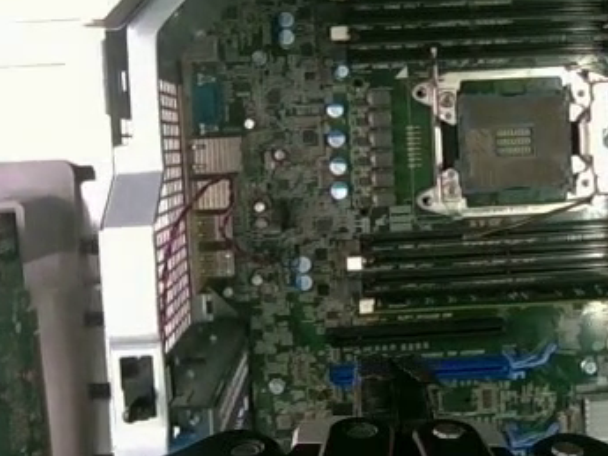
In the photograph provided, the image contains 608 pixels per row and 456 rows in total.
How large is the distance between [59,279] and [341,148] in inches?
6.60

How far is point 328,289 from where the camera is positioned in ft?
1.190

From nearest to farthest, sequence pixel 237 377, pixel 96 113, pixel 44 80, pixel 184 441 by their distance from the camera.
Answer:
pixel 96 113
pixel 184 441
pixel 237 377
pixel 44 80

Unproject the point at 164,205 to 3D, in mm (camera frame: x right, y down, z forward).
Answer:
(-55, -10, 284)

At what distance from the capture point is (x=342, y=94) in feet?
1.153

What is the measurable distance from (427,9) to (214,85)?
115 millimetres

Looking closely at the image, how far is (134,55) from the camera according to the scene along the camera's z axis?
222 mm

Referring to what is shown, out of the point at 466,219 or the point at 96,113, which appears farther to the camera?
the point at 466,219

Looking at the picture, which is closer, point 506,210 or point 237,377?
point 237,377

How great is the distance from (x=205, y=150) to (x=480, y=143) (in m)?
0.138

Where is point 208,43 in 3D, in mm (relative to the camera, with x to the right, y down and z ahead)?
(-46, -90, 337)

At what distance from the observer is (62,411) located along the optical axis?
0.395 m

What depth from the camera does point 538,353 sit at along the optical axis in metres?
0.361

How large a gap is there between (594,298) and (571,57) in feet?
0.407

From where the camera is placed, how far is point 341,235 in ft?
1.183

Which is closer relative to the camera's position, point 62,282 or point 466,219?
point 466,219

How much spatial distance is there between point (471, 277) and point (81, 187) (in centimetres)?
21.3

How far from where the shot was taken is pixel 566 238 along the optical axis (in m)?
0.352

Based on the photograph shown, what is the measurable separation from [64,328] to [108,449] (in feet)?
0.234

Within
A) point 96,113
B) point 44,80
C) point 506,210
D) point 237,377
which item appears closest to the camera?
point 96,113

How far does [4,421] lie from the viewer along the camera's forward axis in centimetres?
33.8

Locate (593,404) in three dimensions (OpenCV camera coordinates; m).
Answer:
(0.152, 0.092, 0.361)

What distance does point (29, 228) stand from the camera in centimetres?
34.8
